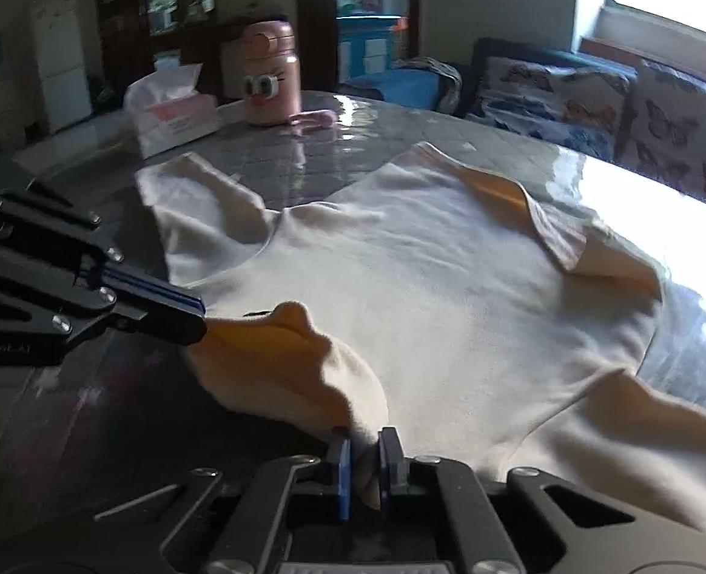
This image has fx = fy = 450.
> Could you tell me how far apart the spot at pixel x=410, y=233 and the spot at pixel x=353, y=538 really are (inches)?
~9.8 inches
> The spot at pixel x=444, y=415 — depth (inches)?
~8.5 inches
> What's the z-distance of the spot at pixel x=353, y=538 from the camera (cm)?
~15.3 centimetres
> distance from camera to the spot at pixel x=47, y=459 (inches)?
~7.5 inches
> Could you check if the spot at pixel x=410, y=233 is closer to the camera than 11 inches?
no
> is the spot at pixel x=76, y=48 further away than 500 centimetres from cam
no
